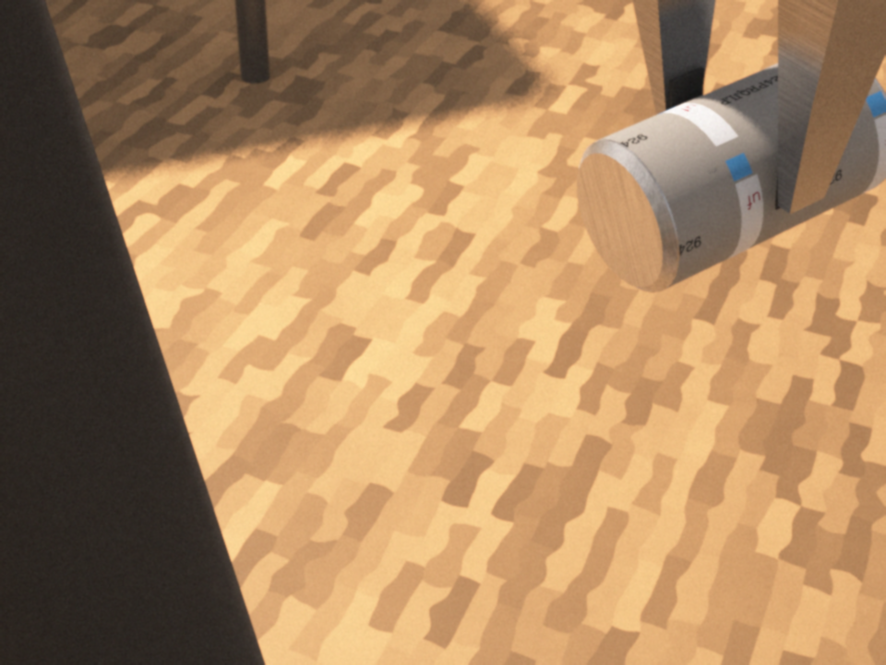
Depth-wise, the can located at (708, 182) or the spot at (128, 281): which comes first?
a) the spot at (128, 281)
b) the can located at (708, 182)
a
Depth-wise, the spot at (264, 629) or the spot at (31, 278): which comes first?
a) the spot at (264, 629)
b) the spot at (31, 278)
b
Depth-wise, the spot at (567, 19) or the spot at (762, 153): which comes first?
a) the spot at (762, 153)
b) the spot at (567, 19)
a
Depth-wise, the spot at (56, 598) or the spot at (469, 31): which comes first?
a) the spot at (56, 598)
b) the spot at (469, 31)
a
Between the can located at (708, 182) and the spot at (469, 31), what's the distance?
a) 88.6 centimeters
b) 190.6 centimeters
c) 41.2 centimeters
d) 410.0 centimeters
a
what is distance between the spot at (31, 278) and the spot at (762, 153)
a) 8.9 centimeters
b) 38.5 centimeters
c) 18.5 centimeters
b
